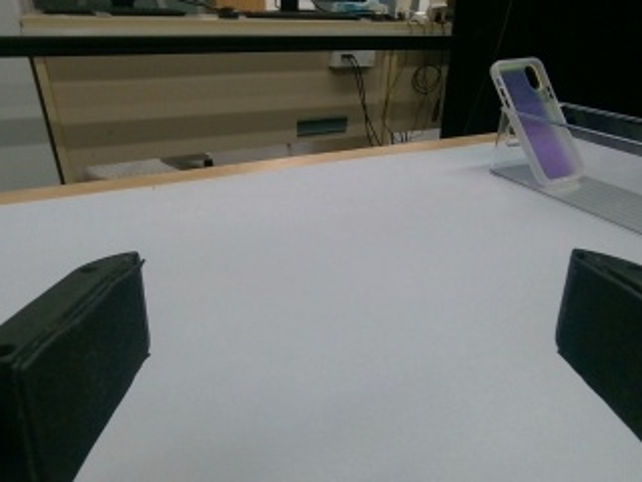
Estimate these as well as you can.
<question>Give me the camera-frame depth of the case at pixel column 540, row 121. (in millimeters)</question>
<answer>458 mm</answer>
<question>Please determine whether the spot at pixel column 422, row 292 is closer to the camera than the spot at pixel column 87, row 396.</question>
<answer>no</answer>
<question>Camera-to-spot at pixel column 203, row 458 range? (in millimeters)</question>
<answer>174 mm</answer>
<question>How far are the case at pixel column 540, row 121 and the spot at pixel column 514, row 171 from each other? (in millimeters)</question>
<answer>59 mm</answer>
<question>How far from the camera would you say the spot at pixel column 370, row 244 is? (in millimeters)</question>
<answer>343 mm</answer>
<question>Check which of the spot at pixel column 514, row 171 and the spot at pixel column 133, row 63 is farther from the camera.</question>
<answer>the spot at pixel column 133, row 63</answer>
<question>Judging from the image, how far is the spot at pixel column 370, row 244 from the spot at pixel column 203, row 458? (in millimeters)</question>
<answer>208 mm</answer>
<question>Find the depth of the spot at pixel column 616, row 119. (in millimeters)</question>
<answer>458 mm</answer>
